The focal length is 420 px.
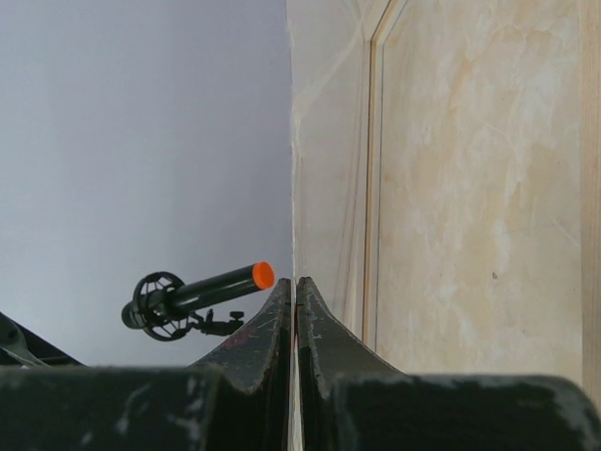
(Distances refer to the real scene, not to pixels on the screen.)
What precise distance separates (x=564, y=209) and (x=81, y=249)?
74.9 cm

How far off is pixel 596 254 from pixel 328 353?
8.2 cm

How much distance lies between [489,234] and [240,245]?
0.570m

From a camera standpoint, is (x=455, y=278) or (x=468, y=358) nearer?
(x=468, y=358)

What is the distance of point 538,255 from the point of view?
167mm

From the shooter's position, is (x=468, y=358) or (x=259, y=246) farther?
(x=259, y=246)

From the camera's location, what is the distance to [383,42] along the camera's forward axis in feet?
1.414

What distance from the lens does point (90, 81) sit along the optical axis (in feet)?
2.101

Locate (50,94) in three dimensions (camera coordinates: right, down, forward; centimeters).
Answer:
(-38.0, -19.9, 64.4)

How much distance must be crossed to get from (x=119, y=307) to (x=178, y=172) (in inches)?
11.07

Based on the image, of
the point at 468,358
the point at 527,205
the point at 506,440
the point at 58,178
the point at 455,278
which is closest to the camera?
the point at 506,440

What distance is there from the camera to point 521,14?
189 mm

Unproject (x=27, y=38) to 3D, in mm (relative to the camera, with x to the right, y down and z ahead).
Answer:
(-397, -272, 617)

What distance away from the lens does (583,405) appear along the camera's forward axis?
0.032 m

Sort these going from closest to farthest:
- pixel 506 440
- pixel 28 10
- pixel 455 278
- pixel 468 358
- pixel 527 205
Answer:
pixel 506 440 < pixel 527 205 < pixel 468 358 < pixel 455 278 < pixel 28 10

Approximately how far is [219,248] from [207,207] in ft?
0.246

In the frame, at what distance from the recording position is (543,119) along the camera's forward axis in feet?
0.554

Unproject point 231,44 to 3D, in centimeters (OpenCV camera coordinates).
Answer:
(-10.3, -26.9, 62.9)

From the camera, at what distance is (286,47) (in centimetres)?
62.9

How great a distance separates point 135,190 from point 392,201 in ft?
1.576

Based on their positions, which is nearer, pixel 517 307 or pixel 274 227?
pixel 517 307

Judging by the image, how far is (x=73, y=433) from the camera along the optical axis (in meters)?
0.030

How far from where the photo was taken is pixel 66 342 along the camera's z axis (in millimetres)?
796
